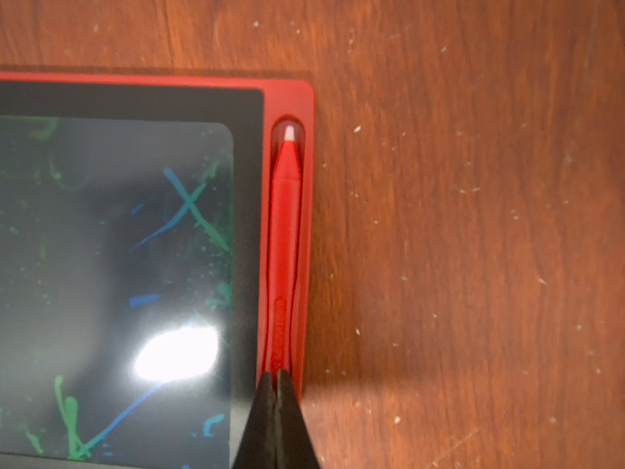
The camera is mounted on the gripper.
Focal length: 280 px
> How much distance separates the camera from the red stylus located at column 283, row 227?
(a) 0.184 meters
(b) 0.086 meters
(b) 0.086 meters
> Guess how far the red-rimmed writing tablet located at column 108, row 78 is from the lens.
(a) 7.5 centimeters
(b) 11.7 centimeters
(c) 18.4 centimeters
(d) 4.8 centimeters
(a) 7.5 centimeters
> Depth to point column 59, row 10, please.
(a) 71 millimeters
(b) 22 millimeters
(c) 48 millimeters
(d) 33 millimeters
(a) 71 millimeters
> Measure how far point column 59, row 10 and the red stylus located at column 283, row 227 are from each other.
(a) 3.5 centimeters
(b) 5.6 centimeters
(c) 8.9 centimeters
(c) 8.9 centimeters
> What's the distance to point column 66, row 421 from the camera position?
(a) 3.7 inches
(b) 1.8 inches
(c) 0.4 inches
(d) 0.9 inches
(a) 3.7 inches
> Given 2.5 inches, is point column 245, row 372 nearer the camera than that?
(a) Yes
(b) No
(b) No
